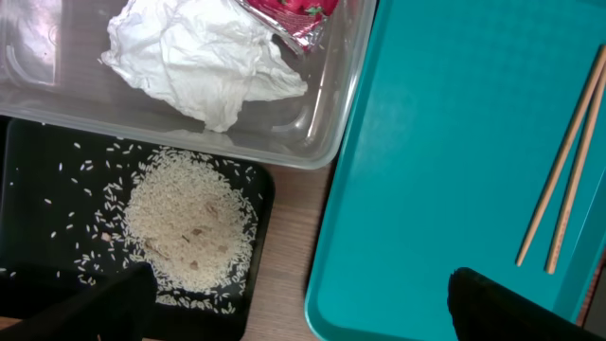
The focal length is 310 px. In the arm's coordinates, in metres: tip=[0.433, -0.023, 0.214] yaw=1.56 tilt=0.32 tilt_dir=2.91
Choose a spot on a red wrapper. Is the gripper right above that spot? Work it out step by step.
Red wrapper: pixel (295, 18)
Where the gripper would land: (287, 174)
Gap right in the picture ≈ 0.006 m
Gap up in the picture ≈ 0.138 m
Picture right, in the arm's axes = (cos(yaw), sin(yaw)) = (cos(1.56), sin(1.56)) = (0.011, 1.000)
Picture up, in the arm's axes = (-sin(yaw), cos(yaw)) = (-1.000, 0.011)
Move = gap right * picture right + gap up * picture up = 0.006 * (0.011, 1.000) + 0.138 * (-1.000, 0.011) = (-0.138, 0.008) m
Target = tip + move = (0.433, -0.023) + (-0.138, 0.008) = (0.295, -0.015) m
Length of the move = sqrt((-0.138)^2 + 0.008^2) = 0.138 m
Lined up (within 0.02 m)? 0.138 >= 0.02, so no
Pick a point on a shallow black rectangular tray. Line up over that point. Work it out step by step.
Shallow black rectangular tray: pixel (36, 255)
Where the gripper would land: (287, 174)
Gap right in the picture ≈ -0.254 m
Gap up in the picture ≈ -0.084 m
Picture right, in the arm's axes = (cos(yaw), sin(yaw)) = (cos(1.56), sin(1.56)) = (0.011, 1.000)
Picture up, in the arm's axes = (-sin(yaw), cos(yaw)) = (-1.000, 0.011)
Move = gap right * picture right + gap up * picture up = -0.254 * (0.011, 1.000) + (-0.084) * (-1.000, 0.011) = (0.081, -0.255) m
Target = tip + move = (0.433, -0.023) + (0.081, -0.255) = (0.514, -0.278) m
Length of the move = sqrt(0.081^2 + (-0.255)^2) = 0.268 m
Already lined up (within 0.02 m)? 0.268 >= 0.02, so no
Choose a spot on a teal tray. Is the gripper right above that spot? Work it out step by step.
Teal tray: pixel (478, 64)
Where the gripper would land: (287, 174)
Gap right in the picture ≈ 0.190 m
Gap up in the picture ≈ 0.112 m
Picture right, in the arm's axes = (cos(yaw), sin(yaw)) = (cos(1.56), sin(1.56)) = (0.011, 1.000)
Picture up, in the arm's axes = (-sin(yaw), cos(yaw)) = (-1.000, 0.011)
Move = gap right * picture right + gap up * picture up = 0.190 * (0.011, 1.000) + 0.112 * (-1.000, 0.011) = (-0.110, 0.191) m
Target = tip + move = (0.433, -0.023) + (-0.110, 0.191) = (0.323, 0.168) m
Length of the move = sqrt((-0.110)^2 + 0.191^2) = 0.220 m
Lined up (within 0.02 m)? 0.220 >= 0.02, so no
